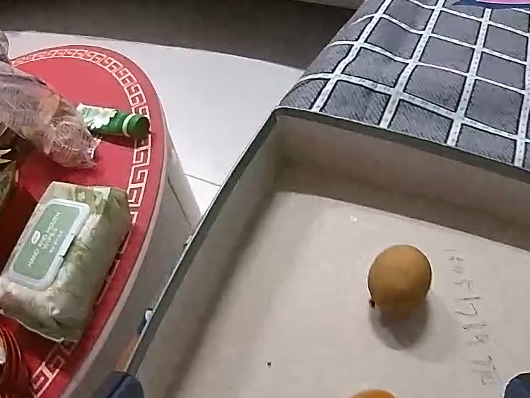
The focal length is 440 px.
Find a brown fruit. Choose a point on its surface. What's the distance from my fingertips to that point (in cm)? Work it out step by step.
Where the fingertips would meet: at (322, 363), depth ≈ 13.1 cm
Brown fruit: at (398, 278), depth ≈ 16.3 cm
Forward = object depth − fingertip depth = 16.3 − 13.1 = 3.2 cm
Right of the fingertips ≈ 2.9 cm
Down from the fingertips ≈ -2.4 cm
Straight-line distance = √(forward² + right² + down²) = √(3.2² + 2.9² + (-2.4)²) = 4.9 cm
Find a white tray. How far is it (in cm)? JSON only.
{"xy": [261, 336], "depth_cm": 17.3}
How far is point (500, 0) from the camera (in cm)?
31.8
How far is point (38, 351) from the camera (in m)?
0.369
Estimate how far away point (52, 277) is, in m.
0.343
